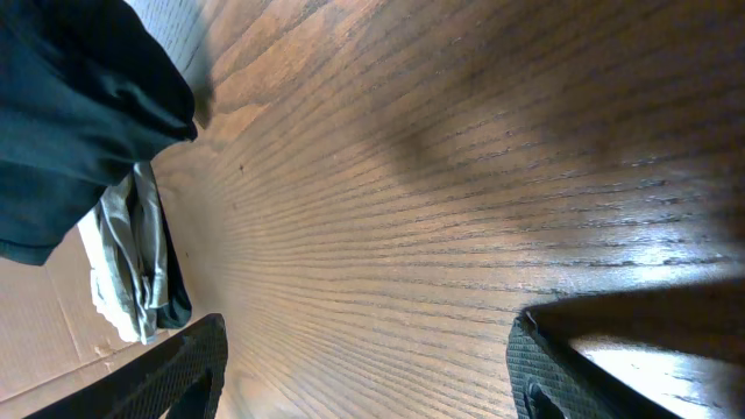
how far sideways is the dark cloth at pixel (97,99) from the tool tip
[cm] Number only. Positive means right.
-13.3
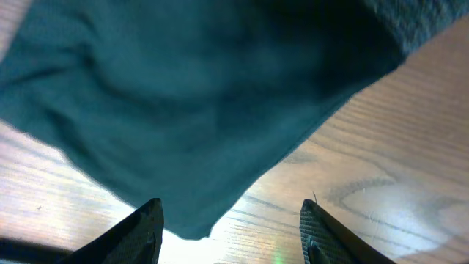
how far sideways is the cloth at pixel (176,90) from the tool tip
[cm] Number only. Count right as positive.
-4.1
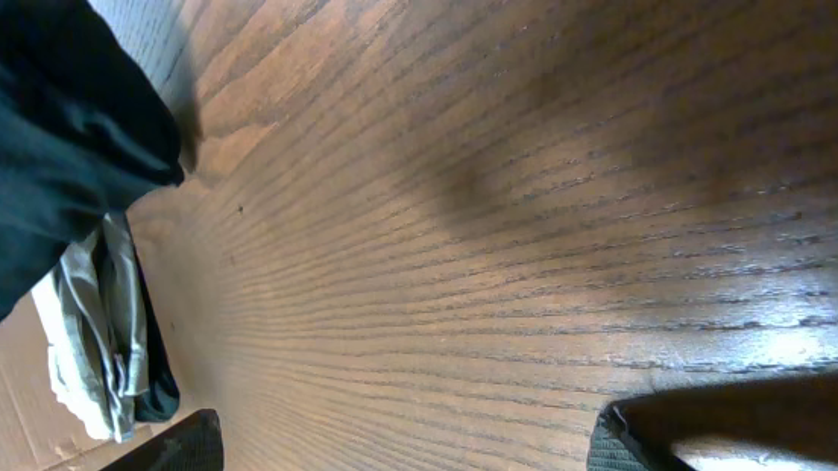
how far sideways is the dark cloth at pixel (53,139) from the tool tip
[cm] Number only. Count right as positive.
-14.6
